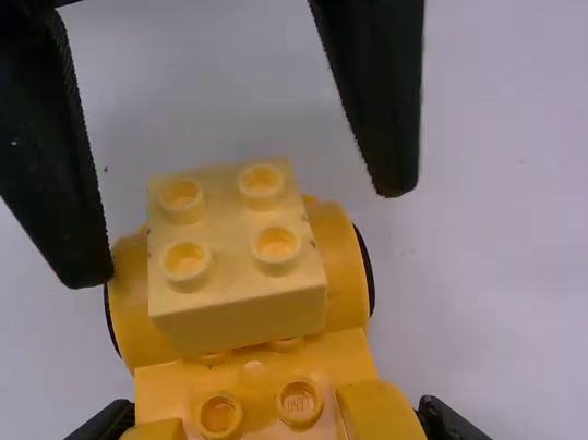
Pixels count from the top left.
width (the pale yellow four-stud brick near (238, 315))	3 cm
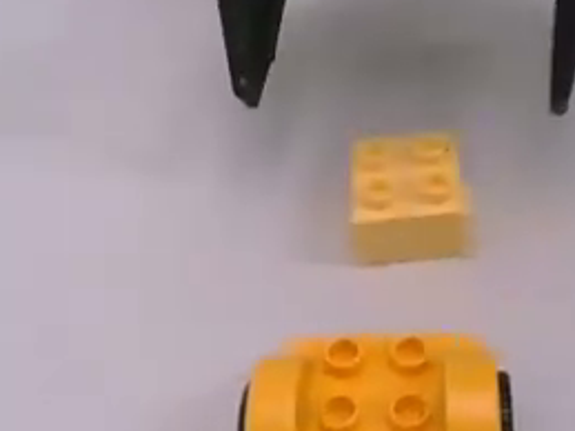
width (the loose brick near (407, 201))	3 cm
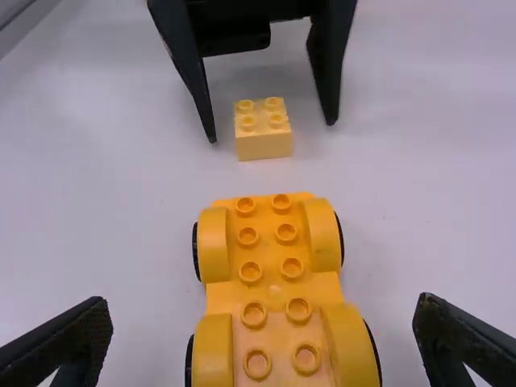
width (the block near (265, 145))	3 cm
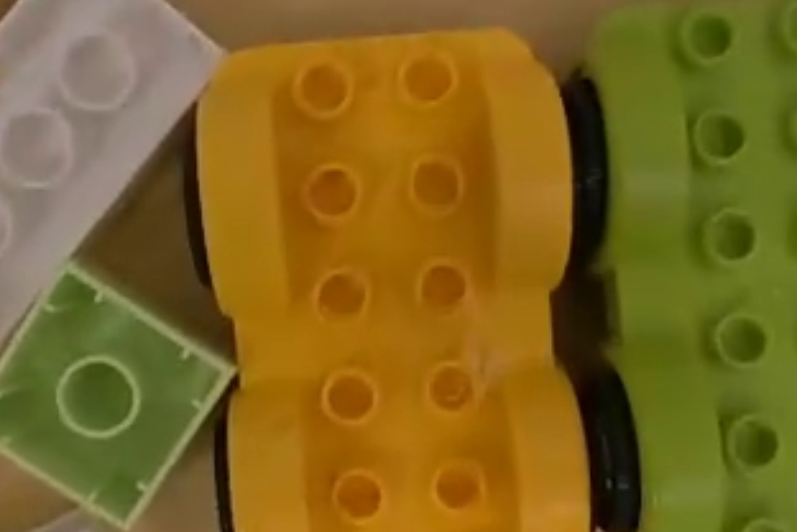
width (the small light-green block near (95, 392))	3 cm
